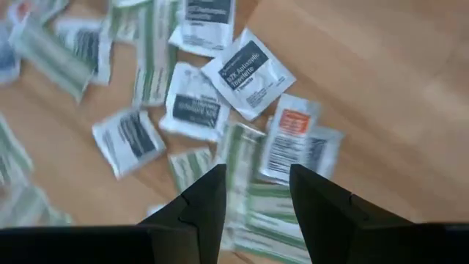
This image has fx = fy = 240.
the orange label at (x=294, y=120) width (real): 2 cm
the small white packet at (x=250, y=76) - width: 5 cm
